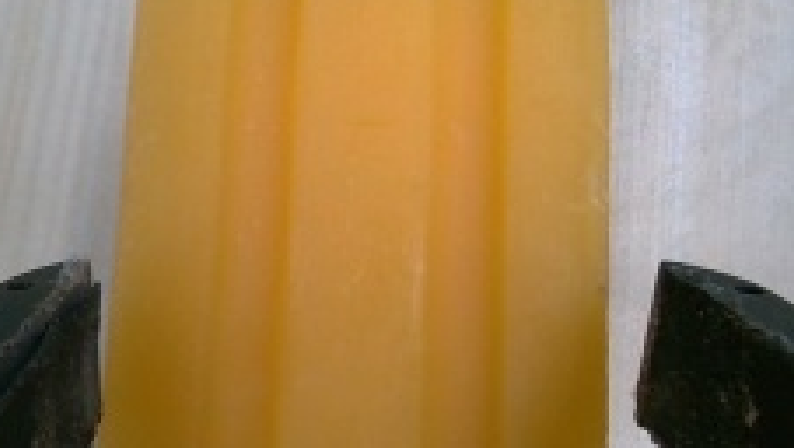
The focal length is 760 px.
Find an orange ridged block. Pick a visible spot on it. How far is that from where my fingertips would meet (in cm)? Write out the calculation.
Where the fingertips would meet: at (369, 309), depth ≈ 11.4 cm
Orange ridged block: at (351, 442), depth ≈ 10.4 cm
Forward = object depth - fingertip depth = 10.4 - 11.4 = -1.0 cm
Right of the fingertips ≈ -0.3 cm
Down from the fingertips ≈ 1.8 cm
Total distance = √(forward² + right² + down²) = √((-1.0)² + (-0.3)² + 1.8²) = 2.1 cm
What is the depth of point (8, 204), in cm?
20.2
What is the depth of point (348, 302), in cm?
10.7
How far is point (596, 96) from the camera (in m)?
0.109
